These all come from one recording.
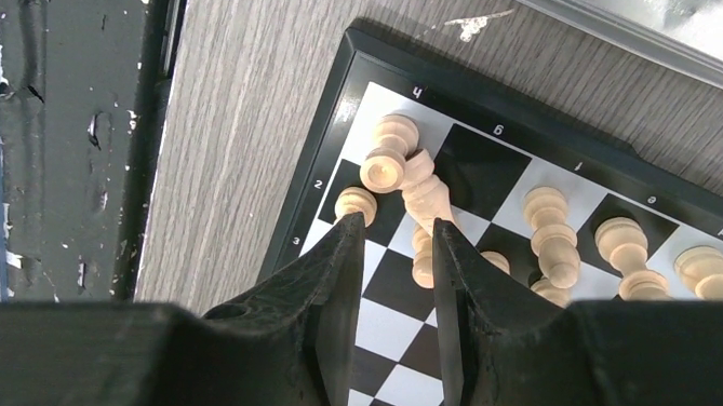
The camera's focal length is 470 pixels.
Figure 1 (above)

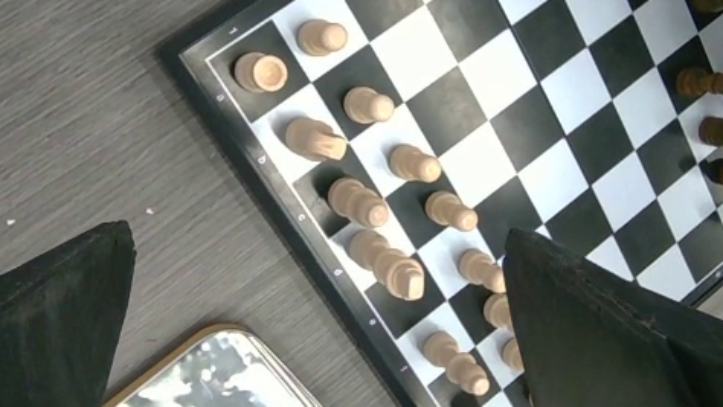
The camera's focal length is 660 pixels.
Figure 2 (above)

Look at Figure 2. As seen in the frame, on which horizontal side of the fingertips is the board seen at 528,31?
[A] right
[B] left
A

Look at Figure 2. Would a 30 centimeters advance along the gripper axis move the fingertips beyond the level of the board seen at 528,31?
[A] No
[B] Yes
B

